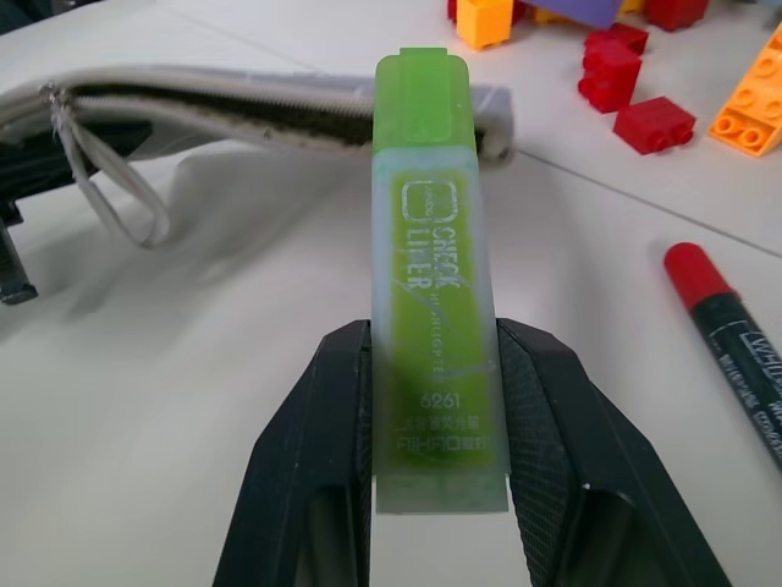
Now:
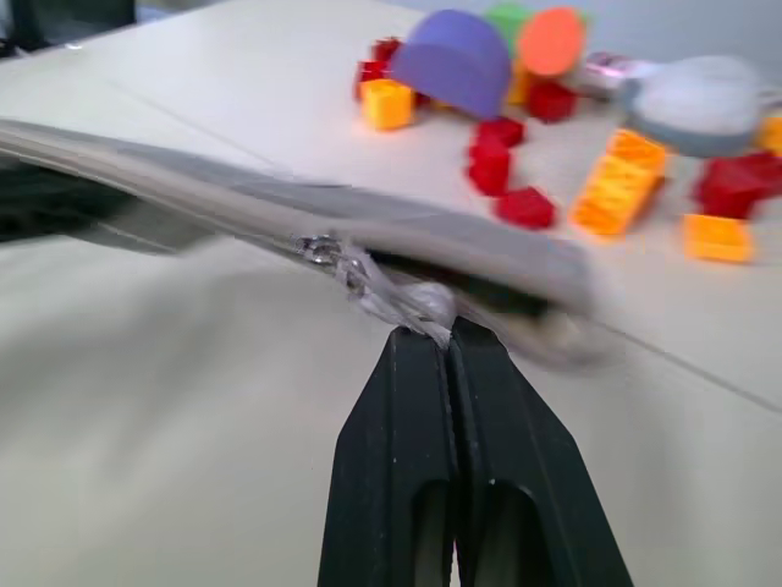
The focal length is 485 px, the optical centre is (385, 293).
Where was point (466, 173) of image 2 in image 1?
[578, 88]
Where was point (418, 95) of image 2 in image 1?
[521, 7]
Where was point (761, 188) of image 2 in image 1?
out of view
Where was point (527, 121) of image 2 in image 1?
[649, 29]
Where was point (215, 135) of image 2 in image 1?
[302, 61]
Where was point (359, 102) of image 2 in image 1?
[454, 21]
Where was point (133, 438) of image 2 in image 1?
[250, 355]
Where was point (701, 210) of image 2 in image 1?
out of view
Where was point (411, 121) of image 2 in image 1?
[512, 36]
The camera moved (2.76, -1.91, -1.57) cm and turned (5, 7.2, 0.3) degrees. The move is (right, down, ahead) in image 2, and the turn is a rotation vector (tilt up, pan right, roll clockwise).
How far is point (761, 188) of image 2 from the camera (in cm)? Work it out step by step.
Match in image 1: out of view, so can't triangulate
Estimated depth ≈ 30.5 cm
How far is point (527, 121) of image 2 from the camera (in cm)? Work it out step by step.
Match in image 1: (649, 29)
Lens distortion: small
With the camera's turn undone = (649, 29) rotated by (-5, -7.2, -0.3) degrees = (565, 93)
Parallax in x = 565 − 527 = 38 px
Pixels from centre = 565 − 385 = 180 px
Depth = (focal length × move right − pixels from centre × move ahead) ÷ parallax = (485 × 2.76 − 180 × (-1.57)) ÷ 38 = (1338.6 − (-282.6)) ÷ 38 = 1621.2 ÷ 38 = 42.7 cm
